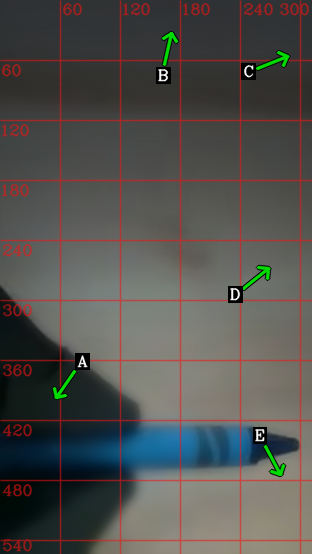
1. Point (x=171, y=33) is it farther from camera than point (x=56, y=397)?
Yes
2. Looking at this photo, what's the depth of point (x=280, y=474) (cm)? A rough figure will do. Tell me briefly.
It's roughly 12 centimeters from the lens.
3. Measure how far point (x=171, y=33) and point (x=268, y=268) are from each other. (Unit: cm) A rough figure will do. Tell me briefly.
Just about 6 centimeters.
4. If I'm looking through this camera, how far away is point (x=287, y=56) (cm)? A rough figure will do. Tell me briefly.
It's 15 centimeters away.
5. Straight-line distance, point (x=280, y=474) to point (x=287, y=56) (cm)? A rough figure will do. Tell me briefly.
I get 10 centimeters.
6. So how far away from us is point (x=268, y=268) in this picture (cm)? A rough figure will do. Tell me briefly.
Estimated at 14 centimeters.
